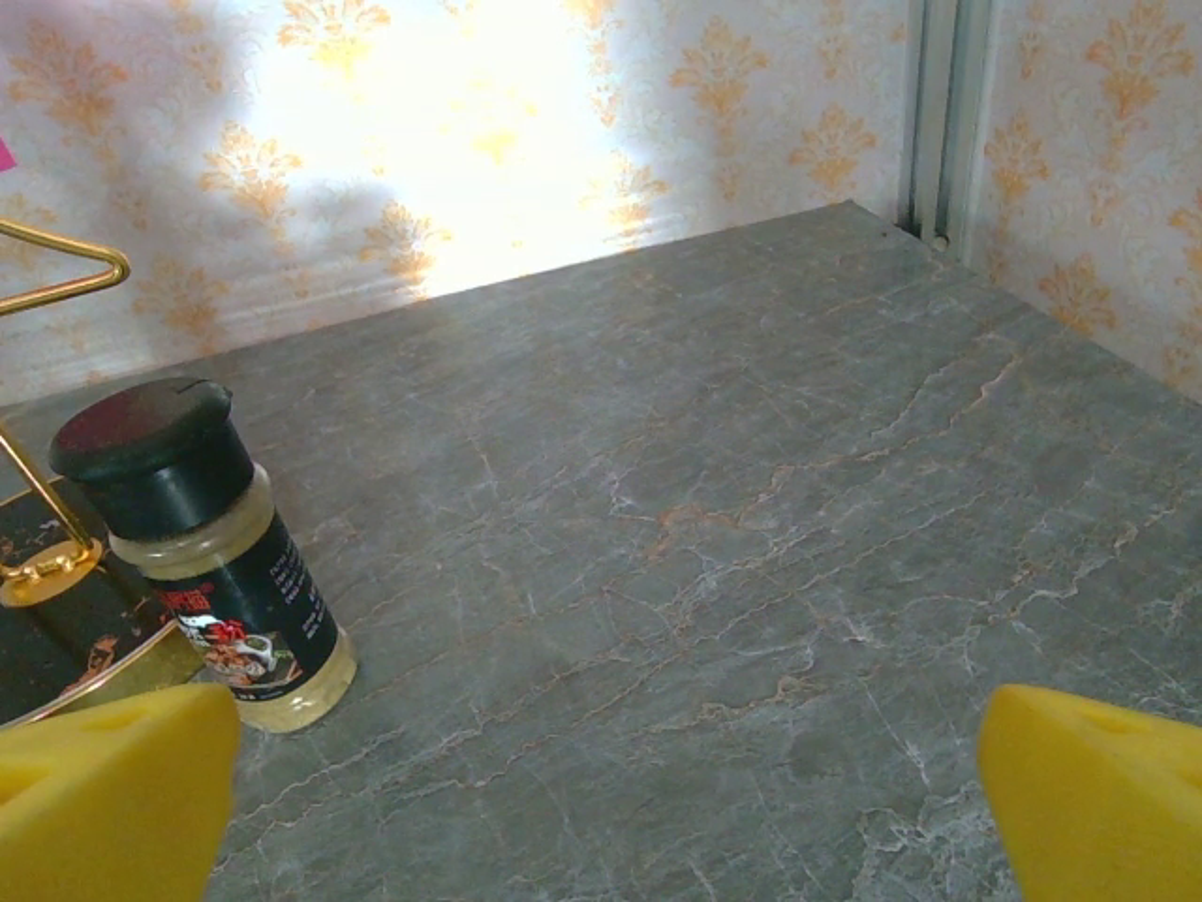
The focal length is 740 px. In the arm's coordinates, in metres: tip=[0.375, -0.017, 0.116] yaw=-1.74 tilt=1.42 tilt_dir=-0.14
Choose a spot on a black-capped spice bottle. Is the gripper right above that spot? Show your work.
Black-capped spice bottle: pixel (207, 555)
Going straight down, the gripper lands: below the image
Gap right in the image ≈ -0.109 m
Gap up in the image ≈ 0.080 m
Image right, in the arm's axes = (cos(yaw), sin(yaw)) = (cos(-1.74), sin(-1.74)) = (-0.168, -0.986)
Image up, in the arm's axes = (-sin(yaw), cos(yaw)) = (0.986, -0.168)
Move = gap right * image right + gap up * image up = -0.109 * (-0.168, -0.986) + 0.080 * (0.986, -0.168) = (0.097, 0.094) m
Goal = tip + move = (0.375, -0.017) + (0.097, 0.094) = (0.472, 0.077) m
Length of the move = sqrt(0.097^2 + 0.094^2) = 0.135 m
Lined up (within 0.02 m)? 0.135 >= 0.02, so no
